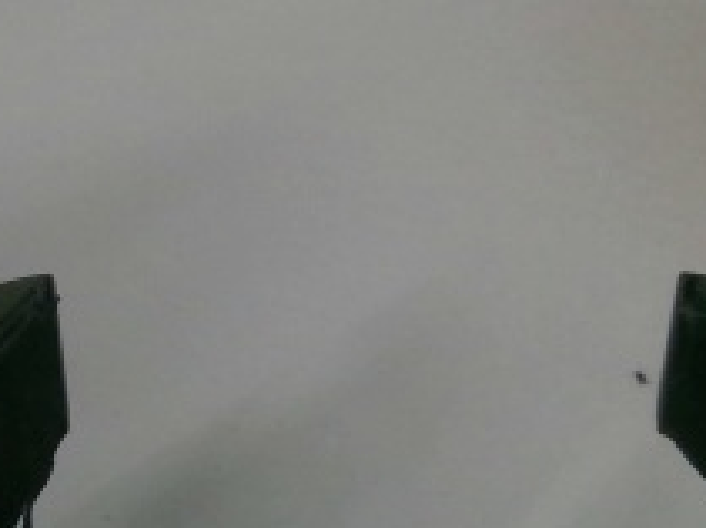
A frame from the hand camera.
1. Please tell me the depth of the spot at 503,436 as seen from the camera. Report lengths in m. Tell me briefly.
Looks like 0.152 m.
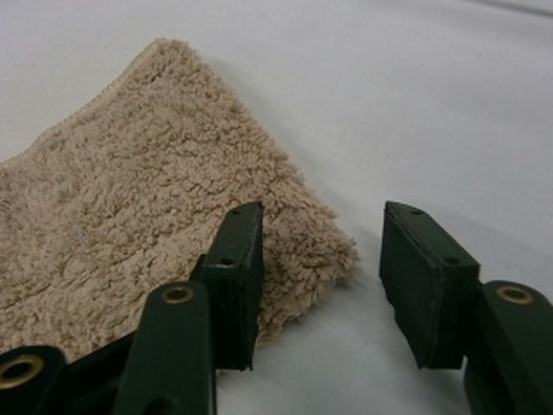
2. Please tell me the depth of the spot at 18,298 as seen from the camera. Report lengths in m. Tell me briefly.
Looks like 0.104 m.
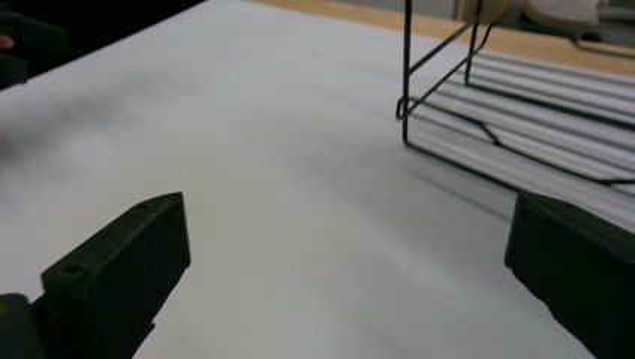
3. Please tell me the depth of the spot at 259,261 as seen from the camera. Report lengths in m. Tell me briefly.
Looks like 0.216 m.
